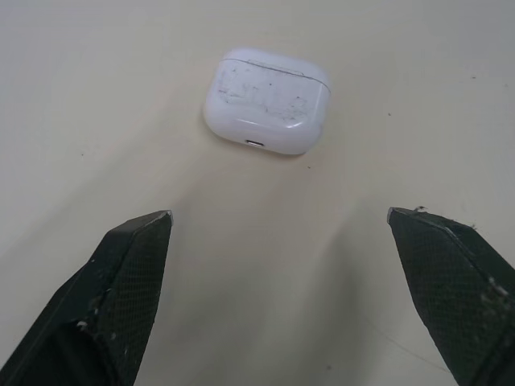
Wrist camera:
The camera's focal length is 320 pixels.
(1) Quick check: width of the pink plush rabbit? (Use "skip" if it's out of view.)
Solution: skip
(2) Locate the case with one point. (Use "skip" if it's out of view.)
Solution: <267, 100>
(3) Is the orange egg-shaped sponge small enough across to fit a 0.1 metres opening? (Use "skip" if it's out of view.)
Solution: skip
